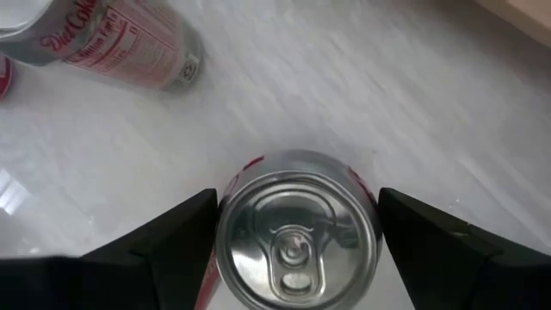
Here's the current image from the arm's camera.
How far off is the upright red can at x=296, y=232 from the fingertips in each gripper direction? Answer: 0.2 cm left, 0.3 cm down, 1.6 cm back
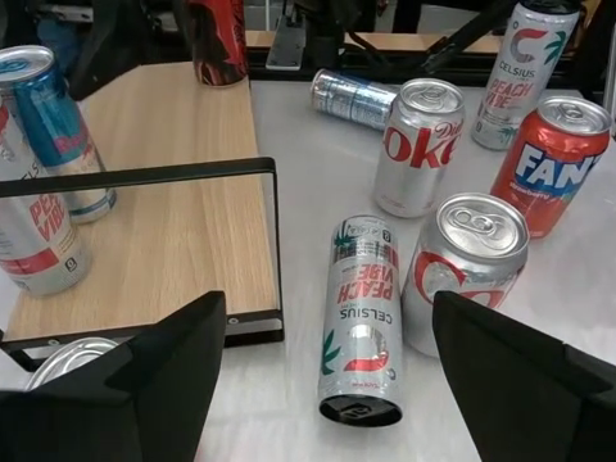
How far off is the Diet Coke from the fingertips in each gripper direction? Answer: 9.9 cm right, 0.8 cm up, 25.4 cm forward
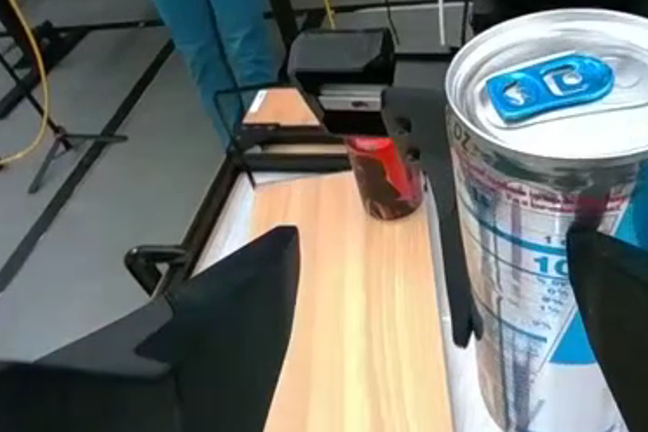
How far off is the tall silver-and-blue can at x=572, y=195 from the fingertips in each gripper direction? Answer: 2.6 cm right, 1.1 cm up, 0.2 cm forward
